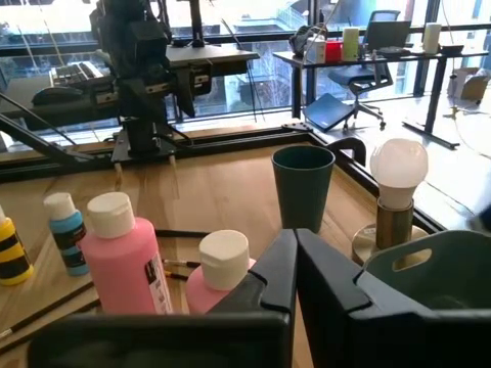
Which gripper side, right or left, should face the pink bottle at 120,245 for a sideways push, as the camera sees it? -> left
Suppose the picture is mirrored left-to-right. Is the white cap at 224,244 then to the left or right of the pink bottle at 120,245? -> left
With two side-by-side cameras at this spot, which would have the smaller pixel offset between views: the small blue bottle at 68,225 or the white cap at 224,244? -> the small blue bottle
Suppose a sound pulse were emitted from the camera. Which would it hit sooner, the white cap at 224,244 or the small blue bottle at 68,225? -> the white cap
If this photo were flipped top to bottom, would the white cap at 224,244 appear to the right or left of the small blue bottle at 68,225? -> right
